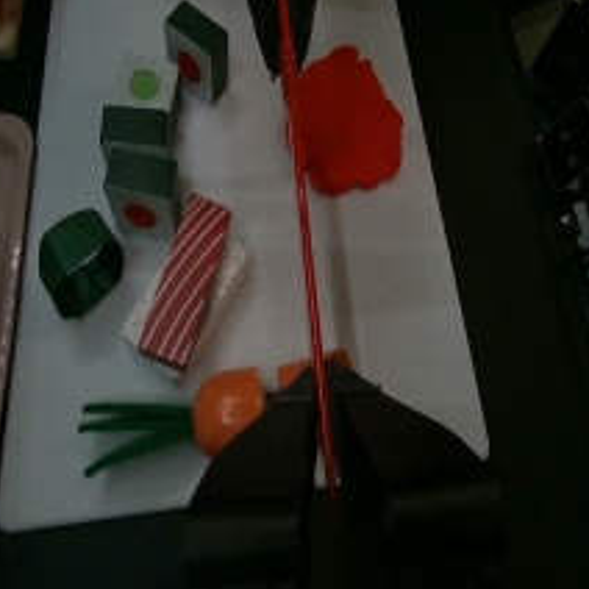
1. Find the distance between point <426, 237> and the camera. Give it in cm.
It's roughly 29.0 centimeters from the lens.
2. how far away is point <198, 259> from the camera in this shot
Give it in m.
Roughly 0.230 meters.
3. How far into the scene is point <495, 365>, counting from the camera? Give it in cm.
The depth is 27.0 centimeters.
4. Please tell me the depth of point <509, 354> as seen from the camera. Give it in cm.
Somewhere near 27.4 centimeters.
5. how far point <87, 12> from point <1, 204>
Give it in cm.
I get 12.3 centimeters.
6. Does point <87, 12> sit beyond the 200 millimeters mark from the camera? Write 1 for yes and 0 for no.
1
